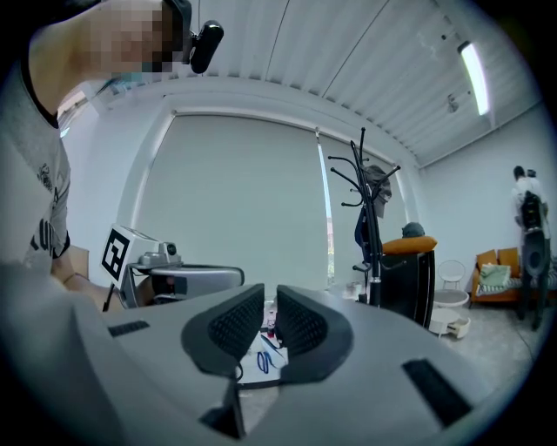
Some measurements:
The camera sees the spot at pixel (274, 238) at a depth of 1.066 m.
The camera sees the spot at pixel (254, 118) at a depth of 1.253 m.
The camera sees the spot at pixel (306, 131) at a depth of 1.415 m.
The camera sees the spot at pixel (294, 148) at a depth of 1.307 m.
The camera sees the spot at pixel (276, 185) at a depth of 1.162 m.
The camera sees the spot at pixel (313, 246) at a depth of 1.136 m.
